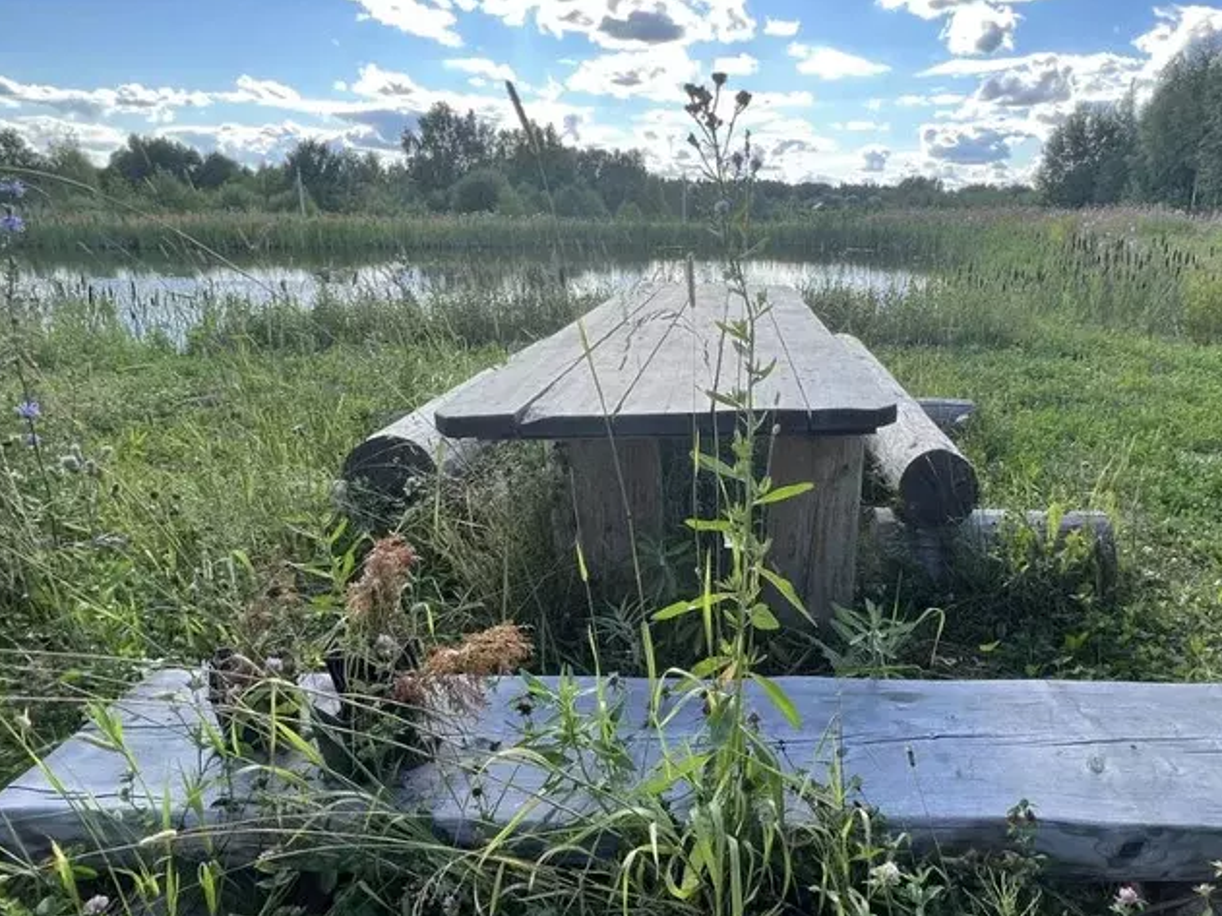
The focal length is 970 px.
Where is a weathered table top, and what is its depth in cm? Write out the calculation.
Position in the image: (672, 374)
Endpoints: (442, 397), (870, 366)
Span in pixels = √((870 − 442)² + (397 − 366)²) = 429 px
True span ≈ 105.0 cm
Distance from the camera = focal length × true span / span in pixels = 970 × 105.0 / 429 = 237.4 cm
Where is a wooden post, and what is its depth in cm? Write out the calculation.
Position in the image: (986, 539)
Endpoints: (866, 537), (1114, 541)
Span in pixels = √((1114 − 866)² + (541 − 537)²) = 248 px
True span ≈ 68.2 cm
Distance from the camera = focal length × true span / span in pixels = 970 × 68.2 / 248 = 266.8 cm
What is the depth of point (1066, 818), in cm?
152.0
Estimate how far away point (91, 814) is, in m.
1.445
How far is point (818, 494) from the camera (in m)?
2.343
